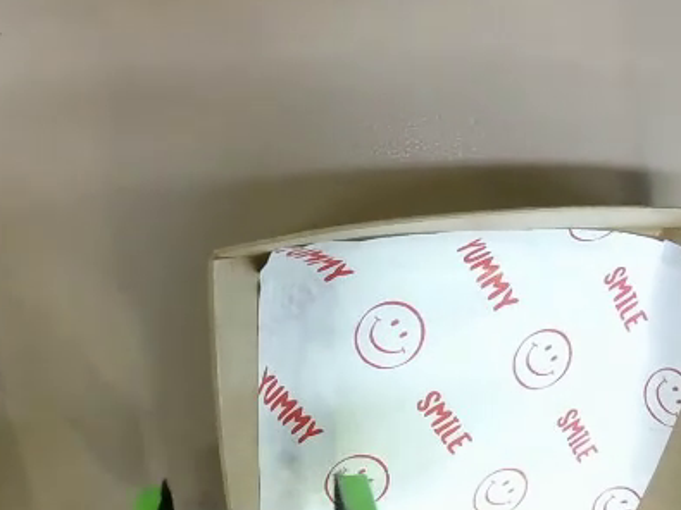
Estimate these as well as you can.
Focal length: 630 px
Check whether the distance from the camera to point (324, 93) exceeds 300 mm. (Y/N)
N
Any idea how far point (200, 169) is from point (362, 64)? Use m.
0.044 m
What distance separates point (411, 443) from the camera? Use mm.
164 mm
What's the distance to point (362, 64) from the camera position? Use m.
0.139 m
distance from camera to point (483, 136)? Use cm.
14.9 cm
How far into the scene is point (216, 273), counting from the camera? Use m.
0.128 m
